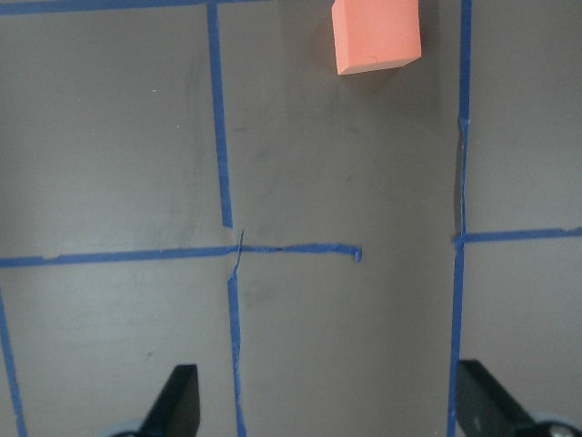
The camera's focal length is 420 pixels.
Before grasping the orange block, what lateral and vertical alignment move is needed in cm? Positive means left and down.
-5.4, -18.9

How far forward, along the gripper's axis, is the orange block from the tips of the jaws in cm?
20.0

